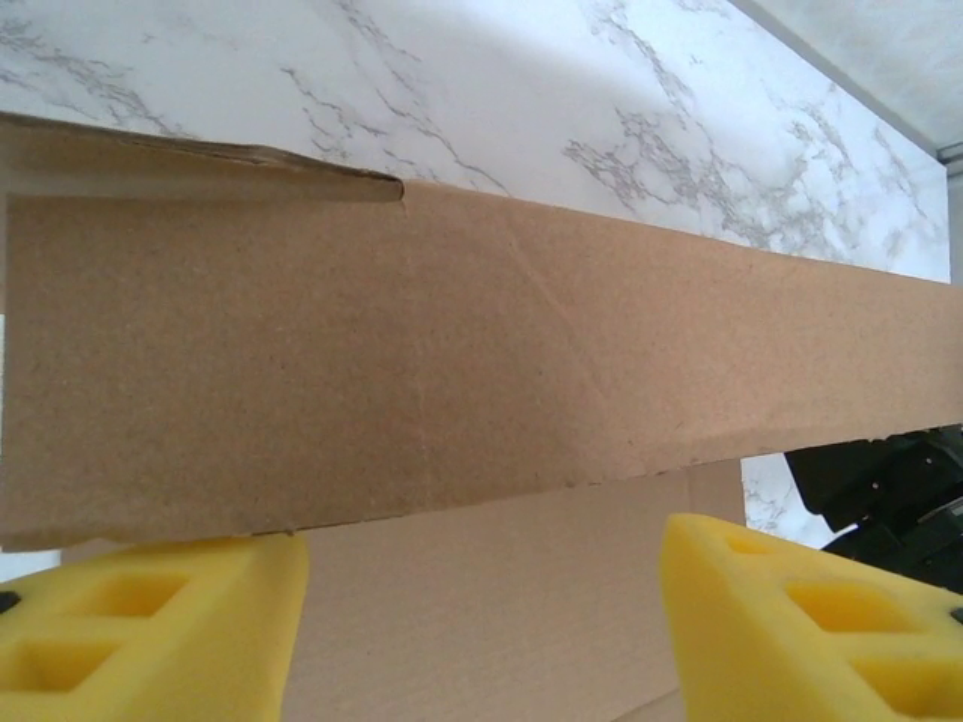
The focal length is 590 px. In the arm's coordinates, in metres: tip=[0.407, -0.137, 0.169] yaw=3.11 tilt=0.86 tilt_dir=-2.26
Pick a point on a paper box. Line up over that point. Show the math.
Paper box: at (482, 361)
Going straight down, the gripper lands at: (250, 476)
Offset right in the image ≈ -0.005 m, after correcting for the viewing angle (in raw pixels, the point is right of the landing spot)
Offset up in the image ≈ 0.028 m
Image right, in the arm's axes = (cos(yaw), sin(yaw)) = (cos(3.11), sin(3.11)) = (-1.000, 0.032)
Image up, in the arm's axes = (-sin(yaw), cos(yaw)) = (-0.032, -1.000)
Move = offset right * image right + offset up * image up = -0.005 * (-1.000, 0.032) + 0.028 * (-0.032, -1.000) = (0.004, -0.028) m
New position = tip + move = (0.407, -0.137) + (0.004, -0.028) = (0.411, -0.165) m
Distance to move = sqrt(0.004^2 + (-0.028)^2) = 0.028 m
Already lined up (within 0.02 m)? 0.028 >= 0.02, so no
